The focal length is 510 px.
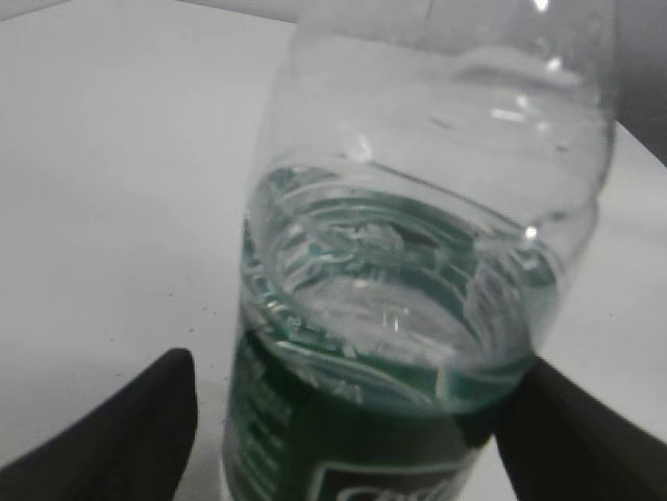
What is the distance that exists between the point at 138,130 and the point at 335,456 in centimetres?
29.4

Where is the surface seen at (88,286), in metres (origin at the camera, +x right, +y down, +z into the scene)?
(-0.100, 0.022, 0.211)

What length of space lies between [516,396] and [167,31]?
52.2 centimetres

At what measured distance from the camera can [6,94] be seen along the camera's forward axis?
0.345 m

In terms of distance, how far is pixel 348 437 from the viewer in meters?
0.084

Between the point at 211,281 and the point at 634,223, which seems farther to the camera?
the point at 634,223

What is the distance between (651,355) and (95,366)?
0.232m

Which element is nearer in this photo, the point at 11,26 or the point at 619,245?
the point at 619,245

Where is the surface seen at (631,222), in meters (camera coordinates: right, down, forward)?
(0.193, -0.007, 0.337)

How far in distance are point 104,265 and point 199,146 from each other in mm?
126

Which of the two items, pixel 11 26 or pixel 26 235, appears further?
pixel 11 26

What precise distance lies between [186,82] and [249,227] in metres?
0.212

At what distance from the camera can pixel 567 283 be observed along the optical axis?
0.266 m

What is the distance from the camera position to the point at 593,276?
0.279m

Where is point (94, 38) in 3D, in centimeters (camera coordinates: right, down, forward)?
(-21.7, -17.7, 47.0)

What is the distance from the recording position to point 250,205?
0.274 meters

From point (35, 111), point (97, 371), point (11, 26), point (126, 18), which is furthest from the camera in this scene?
point (126, 18)

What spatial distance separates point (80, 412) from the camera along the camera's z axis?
16.4 centimetres

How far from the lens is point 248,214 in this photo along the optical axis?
26.7 cm

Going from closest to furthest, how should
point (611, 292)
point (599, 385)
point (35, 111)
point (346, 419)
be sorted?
point (346, 419) → point (599, 385) → point (611, 292) → point (35, 111)

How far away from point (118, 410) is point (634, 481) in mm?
78

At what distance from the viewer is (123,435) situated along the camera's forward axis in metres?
0.081

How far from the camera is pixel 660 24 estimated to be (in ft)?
1.975
